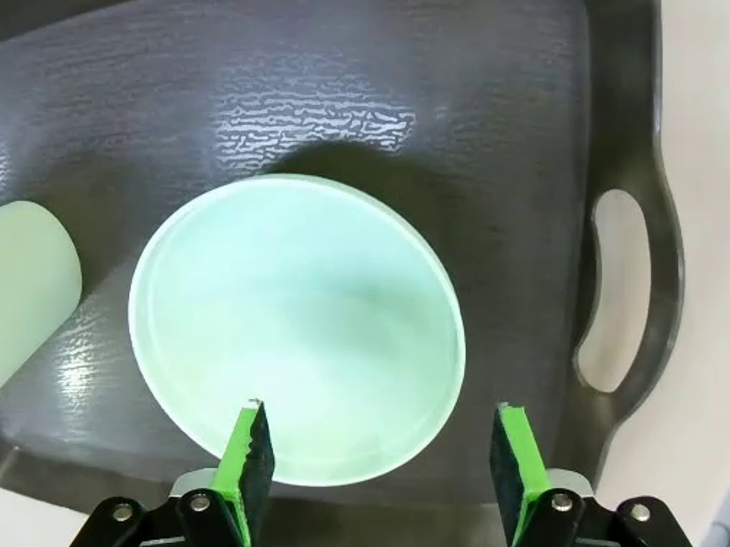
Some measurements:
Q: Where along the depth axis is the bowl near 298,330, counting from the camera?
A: 19.1 centimetres
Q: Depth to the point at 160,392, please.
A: 17.8 centimetres
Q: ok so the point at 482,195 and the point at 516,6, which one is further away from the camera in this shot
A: the point at 482,195
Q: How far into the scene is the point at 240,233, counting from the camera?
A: 16.9 centimetres
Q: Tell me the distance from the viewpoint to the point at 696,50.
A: 16.2 centimetres
